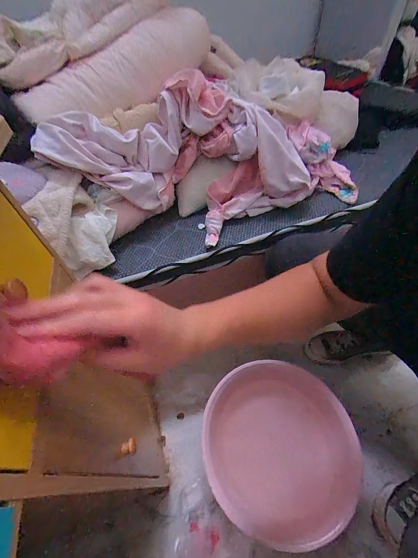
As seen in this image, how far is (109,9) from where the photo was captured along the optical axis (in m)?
0.61

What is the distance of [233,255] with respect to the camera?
0.62m

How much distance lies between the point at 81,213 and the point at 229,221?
35.9cm

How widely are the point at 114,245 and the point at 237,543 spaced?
75.3 centimetres

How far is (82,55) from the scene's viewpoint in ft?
1.96

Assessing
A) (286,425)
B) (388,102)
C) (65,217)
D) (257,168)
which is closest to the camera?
(65,217)

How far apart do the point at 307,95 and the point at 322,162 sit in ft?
0.72

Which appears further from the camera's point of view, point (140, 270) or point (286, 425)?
point (286, 425)

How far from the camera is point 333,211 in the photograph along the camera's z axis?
646 millimetres

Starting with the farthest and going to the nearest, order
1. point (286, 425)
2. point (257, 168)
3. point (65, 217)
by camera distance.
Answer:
point (286, 425)
point (257, 168)
point (65, 217)

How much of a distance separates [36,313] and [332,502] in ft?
2.49

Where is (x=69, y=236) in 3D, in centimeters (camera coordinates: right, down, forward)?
(-30.1, -9.2, 51.2)

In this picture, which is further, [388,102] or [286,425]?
[388,102]

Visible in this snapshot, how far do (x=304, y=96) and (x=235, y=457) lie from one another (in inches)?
40.28

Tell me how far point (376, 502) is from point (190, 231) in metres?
0.79

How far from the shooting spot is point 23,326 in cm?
19.5

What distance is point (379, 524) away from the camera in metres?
0.52

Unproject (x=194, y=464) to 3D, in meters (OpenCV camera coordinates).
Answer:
(-0.041, 0.511, 0.656)

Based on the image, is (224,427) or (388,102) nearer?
(224,427)

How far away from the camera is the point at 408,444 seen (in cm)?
62.0

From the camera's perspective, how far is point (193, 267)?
23.80 inches

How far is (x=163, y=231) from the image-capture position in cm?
64.2

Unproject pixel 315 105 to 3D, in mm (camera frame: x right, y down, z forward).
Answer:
(326, -529, 725)
